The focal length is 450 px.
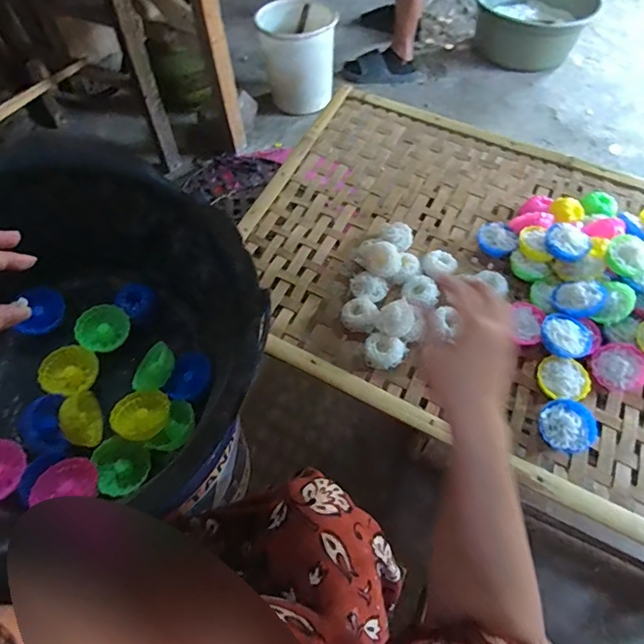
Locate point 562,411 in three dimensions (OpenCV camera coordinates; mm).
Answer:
(288, 107, 540)

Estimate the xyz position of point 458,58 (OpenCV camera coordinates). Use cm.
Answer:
(50.9, -98.1, 168.0)

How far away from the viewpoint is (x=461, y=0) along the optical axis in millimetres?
1924

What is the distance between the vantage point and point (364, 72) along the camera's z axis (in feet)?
5.038

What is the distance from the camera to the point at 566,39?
152.7 cm

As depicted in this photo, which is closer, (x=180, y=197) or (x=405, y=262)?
(x=180, y=197)

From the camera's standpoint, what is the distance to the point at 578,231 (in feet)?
2.105

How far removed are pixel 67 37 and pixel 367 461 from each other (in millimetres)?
1480

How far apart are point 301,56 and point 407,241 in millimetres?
906

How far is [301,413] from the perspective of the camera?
90.3 centimetres

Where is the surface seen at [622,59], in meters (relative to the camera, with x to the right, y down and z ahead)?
(1.068, -0.931, 1.606)

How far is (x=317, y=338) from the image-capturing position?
2.097 feet

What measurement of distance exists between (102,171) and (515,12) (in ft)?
5.645

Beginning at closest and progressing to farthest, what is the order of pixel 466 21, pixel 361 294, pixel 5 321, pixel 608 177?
pixel 5 321 → pixel 361 294 → pixel 608 177 → pixel 466 21

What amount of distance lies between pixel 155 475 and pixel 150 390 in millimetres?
98

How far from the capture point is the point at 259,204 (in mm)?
777

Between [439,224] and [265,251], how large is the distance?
0.957 ft

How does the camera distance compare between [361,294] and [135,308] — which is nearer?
[135,308]

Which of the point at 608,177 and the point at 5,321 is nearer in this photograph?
the point at 5,321

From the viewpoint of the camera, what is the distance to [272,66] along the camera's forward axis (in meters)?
1.339

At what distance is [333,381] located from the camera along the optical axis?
59.8 cm

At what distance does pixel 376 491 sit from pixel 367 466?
0.154 feet

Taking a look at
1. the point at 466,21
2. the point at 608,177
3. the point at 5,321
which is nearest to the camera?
the point at 5,321
